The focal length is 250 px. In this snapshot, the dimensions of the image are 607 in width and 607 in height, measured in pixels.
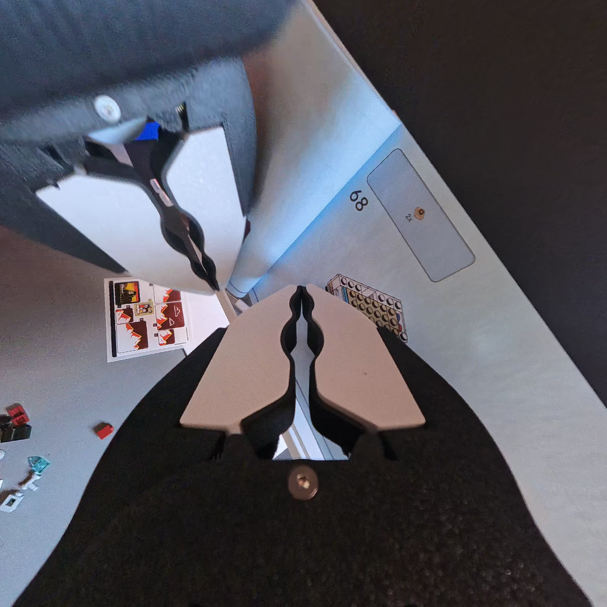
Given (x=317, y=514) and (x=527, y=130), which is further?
(x=527, y=130)

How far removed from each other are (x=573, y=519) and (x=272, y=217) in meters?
0.166

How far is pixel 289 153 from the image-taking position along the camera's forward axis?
11.0cm

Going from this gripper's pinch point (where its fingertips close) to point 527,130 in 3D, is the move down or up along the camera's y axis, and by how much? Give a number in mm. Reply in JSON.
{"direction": "up", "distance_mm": 43}

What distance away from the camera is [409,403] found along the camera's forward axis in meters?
0.068

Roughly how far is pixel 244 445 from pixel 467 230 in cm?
9.4

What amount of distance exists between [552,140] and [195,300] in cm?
32.6

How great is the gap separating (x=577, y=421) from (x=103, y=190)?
0.576 ft

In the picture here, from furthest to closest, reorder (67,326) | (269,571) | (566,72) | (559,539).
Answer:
(67,326) → (559,539) → (566,72) → (269,571)

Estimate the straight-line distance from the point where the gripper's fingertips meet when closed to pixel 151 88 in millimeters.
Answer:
99

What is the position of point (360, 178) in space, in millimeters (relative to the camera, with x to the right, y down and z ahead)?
(23, -51, 104)

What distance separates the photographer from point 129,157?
332 mm

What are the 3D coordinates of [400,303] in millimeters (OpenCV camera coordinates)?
(39, 0, 103)

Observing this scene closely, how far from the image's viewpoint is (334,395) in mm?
71

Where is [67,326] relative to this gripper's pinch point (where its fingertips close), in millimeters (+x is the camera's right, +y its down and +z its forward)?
(-243, 32, 118)

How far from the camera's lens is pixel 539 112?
0.073m

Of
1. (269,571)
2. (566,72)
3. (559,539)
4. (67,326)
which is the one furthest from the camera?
(67,326)

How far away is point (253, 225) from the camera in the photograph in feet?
0.451

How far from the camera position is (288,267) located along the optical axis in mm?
139

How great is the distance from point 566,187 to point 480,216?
21mm

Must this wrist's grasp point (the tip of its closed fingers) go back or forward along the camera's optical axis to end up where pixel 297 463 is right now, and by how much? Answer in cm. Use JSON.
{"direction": "back", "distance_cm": 9.2}

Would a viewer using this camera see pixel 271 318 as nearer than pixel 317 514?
No

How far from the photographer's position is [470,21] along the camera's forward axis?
0.245ft

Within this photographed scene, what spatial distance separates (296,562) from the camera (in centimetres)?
4.0

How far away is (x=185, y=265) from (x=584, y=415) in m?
0.164

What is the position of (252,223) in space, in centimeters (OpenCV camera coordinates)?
(-2.8, -4.4, 13.8)
